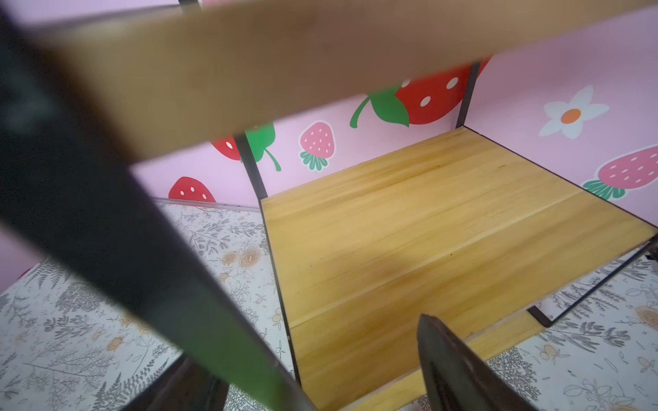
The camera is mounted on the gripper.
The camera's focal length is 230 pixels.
> Answer this for the image: the point at (507,127) closer to the camera than the point at (521,199)?
no
> How far from the camera would you say the bottom board at (427,231) is, in centimetres? Roughly is fine. Digits only.
21
> what is distance of the point at (450,154) to the camera
Measure in centimetres. Roughly is fine. Digits only.
28
> closest to cam between the point at (203,203) and the point at (254,284)?
point at (254,284)
> Depth to the point at (455,111), please. Measure in centimetres. Roughly is fine. Digits only.
32
> Quick one: depth of the point at (524,94), in centimetres? Roughly is fine. Digits only.
29
> Compute the norm of the vector from the bottom board at (427,231) to the point at (507,127). Measure in centimetres. Roughly is fine. Digits only.
23
